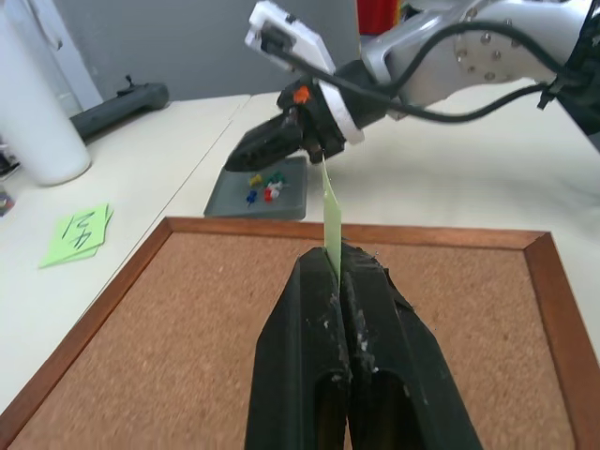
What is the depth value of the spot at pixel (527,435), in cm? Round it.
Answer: ~15 cm
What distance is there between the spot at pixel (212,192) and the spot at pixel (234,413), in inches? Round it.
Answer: ~9 in
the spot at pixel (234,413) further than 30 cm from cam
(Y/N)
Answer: N
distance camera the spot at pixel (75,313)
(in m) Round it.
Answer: ~0.27 m
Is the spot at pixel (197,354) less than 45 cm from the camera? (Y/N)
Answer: Y
